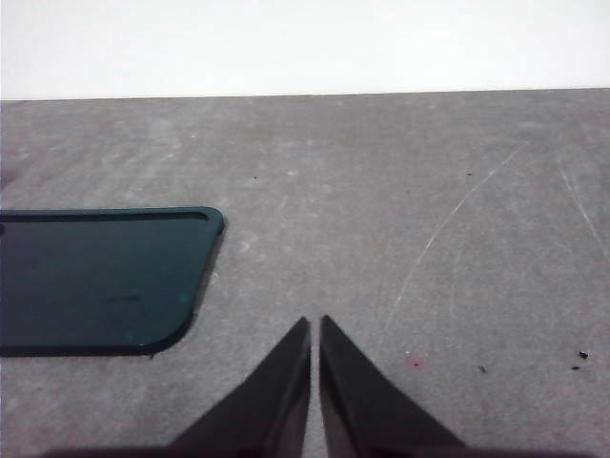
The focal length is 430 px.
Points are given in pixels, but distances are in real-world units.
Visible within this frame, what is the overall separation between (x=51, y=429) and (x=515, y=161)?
46.8 centimetres

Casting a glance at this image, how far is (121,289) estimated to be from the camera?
31.0 cm

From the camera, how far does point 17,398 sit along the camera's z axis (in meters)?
0.240

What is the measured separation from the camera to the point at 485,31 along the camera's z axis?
2.071ft

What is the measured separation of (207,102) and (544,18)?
0.513m

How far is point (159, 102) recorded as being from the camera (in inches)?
26.90

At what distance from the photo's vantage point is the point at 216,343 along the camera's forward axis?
0.886 feet

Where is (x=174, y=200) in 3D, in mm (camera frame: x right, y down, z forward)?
(-135, -26, 423)

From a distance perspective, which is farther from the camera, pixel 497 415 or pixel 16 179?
pixel 16 179

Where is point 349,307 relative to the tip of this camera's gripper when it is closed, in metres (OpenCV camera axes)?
(0.024, 0.025, 0.169)

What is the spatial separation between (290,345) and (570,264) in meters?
0.298

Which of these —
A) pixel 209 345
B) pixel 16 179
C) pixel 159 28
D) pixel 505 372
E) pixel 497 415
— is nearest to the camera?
pixel 497 415

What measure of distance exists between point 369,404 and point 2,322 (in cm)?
30.1

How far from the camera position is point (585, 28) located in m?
0.624

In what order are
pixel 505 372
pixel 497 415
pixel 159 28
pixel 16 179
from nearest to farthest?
pixel 497 415, pixel 505 372, pixel 16 179, pixel 159 28

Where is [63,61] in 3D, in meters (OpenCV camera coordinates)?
(-0.388, -0.258, 0.671)

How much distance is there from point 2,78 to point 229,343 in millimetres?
684

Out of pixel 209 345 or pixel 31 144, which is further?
pixel 31 144

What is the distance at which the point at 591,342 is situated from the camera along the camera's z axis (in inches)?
10.33

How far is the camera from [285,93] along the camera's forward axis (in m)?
0.688

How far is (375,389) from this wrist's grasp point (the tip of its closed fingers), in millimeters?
43

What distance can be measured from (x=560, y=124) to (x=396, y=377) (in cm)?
46.9

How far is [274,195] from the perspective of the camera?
1.401 ft

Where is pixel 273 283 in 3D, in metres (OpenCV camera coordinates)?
(-0.029, 0.041, 0.316)

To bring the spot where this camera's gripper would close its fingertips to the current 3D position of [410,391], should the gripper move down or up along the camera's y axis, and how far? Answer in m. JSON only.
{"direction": "down", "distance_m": 0.061}

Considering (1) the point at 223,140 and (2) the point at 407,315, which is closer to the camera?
(2) the point at 407,315

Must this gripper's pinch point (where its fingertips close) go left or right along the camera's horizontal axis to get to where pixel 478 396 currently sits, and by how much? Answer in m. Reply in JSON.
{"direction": "right", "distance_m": 0.089}
